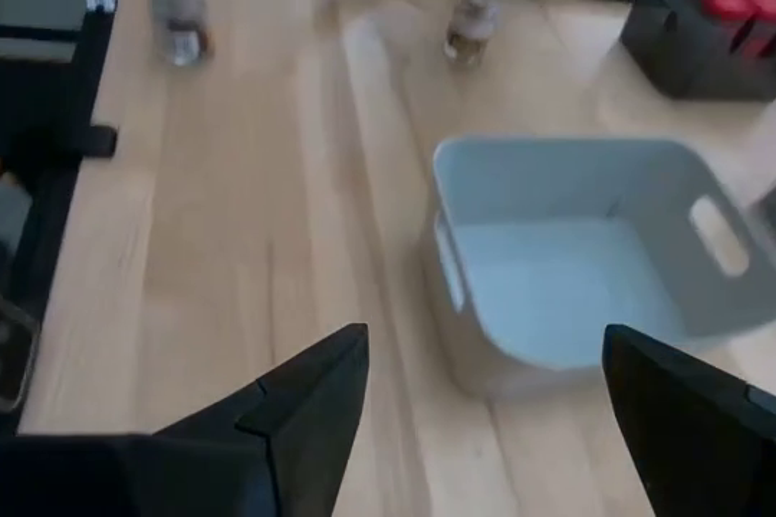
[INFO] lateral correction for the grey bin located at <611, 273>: right
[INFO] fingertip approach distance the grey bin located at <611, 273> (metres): 0.224
